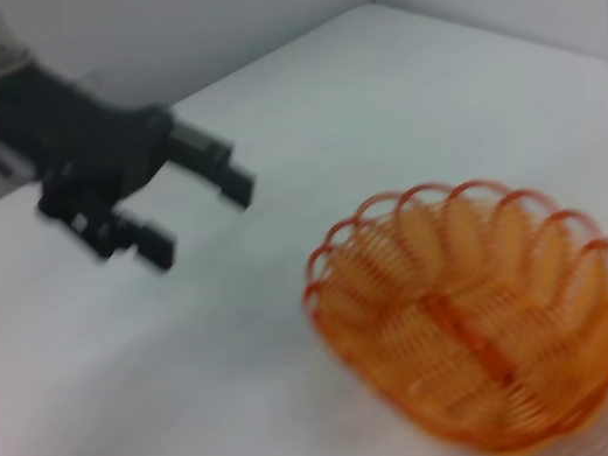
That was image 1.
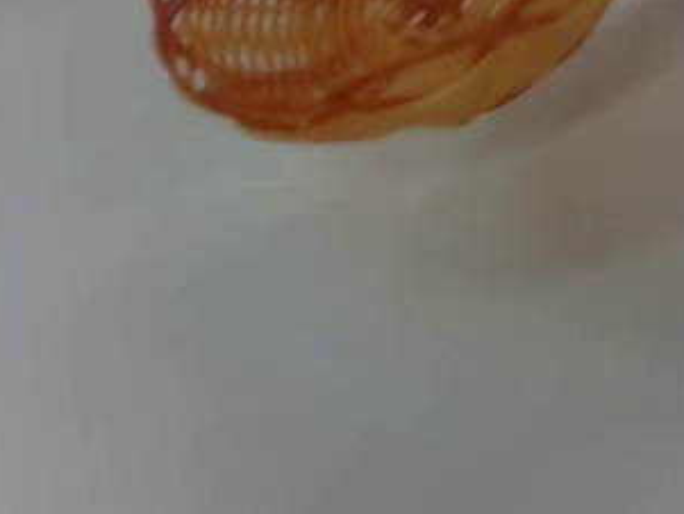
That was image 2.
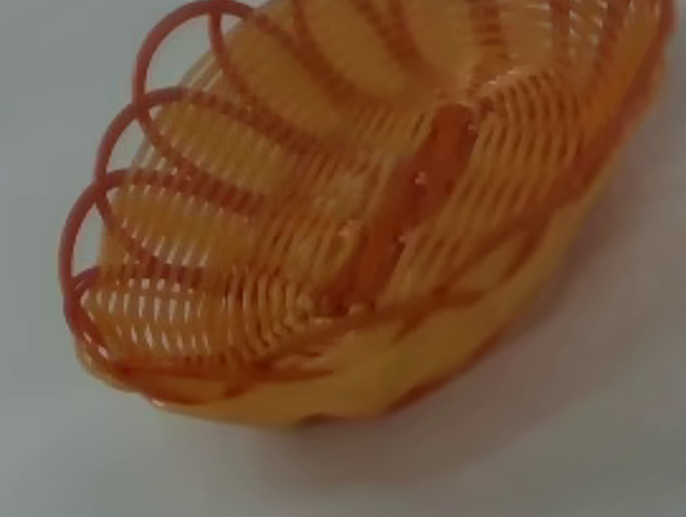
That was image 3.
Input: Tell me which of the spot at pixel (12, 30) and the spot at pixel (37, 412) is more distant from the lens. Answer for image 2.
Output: The spot at pixel (12, 30)
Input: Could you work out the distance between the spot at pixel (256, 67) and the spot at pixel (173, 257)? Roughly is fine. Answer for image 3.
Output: 0.06 m
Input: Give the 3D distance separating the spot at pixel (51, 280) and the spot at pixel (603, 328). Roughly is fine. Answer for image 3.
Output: 0.17 m
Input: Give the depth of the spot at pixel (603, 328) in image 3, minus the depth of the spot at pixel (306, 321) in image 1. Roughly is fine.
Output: -0.07 m
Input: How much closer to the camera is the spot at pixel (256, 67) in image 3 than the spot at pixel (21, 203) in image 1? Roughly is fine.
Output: 0.33 m
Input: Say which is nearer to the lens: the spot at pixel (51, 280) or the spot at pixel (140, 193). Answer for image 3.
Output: The spot at pixel (140, 193)
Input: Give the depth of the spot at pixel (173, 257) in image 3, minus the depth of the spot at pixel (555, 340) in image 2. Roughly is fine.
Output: 0.07 m
